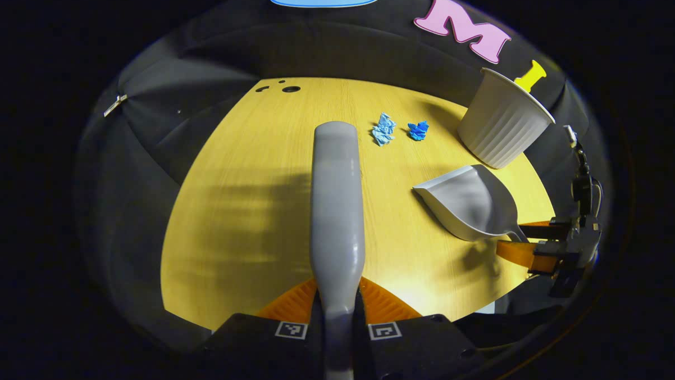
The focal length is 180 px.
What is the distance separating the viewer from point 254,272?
0.182 m

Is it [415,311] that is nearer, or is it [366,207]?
[415,311]

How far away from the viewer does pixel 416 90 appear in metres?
0.522

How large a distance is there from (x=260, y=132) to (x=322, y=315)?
34.8 centimetres

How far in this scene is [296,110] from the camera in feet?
1.208

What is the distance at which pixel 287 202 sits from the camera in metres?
0.240

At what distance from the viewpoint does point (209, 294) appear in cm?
15.2

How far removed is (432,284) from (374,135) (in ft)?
1.003

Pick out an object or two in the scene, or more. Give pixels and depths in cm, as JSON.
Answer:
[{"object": "desktop", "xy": [250, 216], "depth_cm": 22.2}]

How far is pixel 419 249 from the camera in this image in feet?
0.713

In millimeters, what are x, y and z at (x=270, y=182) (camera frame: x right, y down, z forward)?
(-100, -13, 254)

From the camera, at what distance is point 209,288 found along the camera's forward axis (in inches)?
6.19

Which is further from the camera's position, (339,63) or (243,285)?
(339,63)

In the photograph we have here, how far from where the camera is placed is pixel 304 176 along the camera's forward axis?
10.44 inches

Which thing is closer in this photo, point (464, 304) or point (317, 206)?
point (317, 206)

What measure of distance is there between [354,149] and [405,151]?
9.23 inches

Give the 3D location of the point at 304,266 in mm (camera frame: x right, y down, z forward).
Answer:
(-40, 103, 194)

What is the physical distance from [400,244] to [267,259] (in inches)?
6.81
